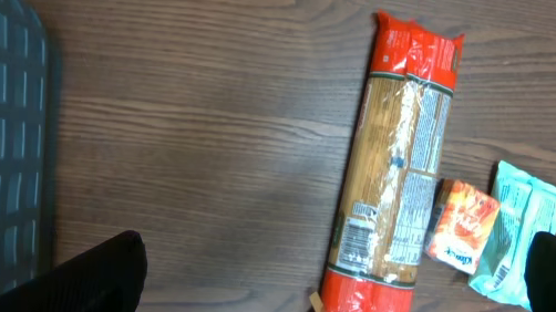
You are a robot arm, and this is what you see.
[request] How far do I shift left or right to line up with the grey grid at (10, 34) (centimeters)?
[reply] In the left-right direction, the grey grid at (10, 34) is displaced from the claw by 22.6 centimeters to the left.
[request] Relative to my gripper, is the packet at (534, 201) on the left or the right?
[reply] To reach the packet at (534, 201), the hand has to go right.
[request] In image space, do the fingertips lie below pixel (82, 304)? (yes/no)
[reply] No.
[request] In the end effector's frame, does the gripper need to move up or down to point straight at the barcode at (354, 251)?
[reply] In the tool frame, the vertical direction toward the barcode at (354, 251) is down.
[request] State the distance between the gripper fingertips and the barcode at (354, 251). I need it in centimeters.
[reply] The Euclidean distance from the gripper fingertips to the barcode at (354, 251) is 23.5 centimeters.
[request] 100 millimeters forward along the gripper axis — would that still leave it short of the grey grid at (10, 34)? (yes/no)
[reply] yes
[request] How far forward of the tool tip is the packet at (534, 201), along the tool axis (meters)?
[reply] Projected onto the approach axis, the distance from the fingertips to the packet at (534, 201) comes to 0.210 meters.
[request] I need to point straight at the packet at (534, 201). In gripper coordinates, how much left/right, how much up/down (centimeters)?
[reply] Aligning the claw with the packet at (534, 201) in gripper coordinates takes 19.8 centimeters to the right and 14.8 centimeters down.
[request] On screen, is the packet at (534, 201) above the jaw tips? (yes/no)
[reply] Yes.
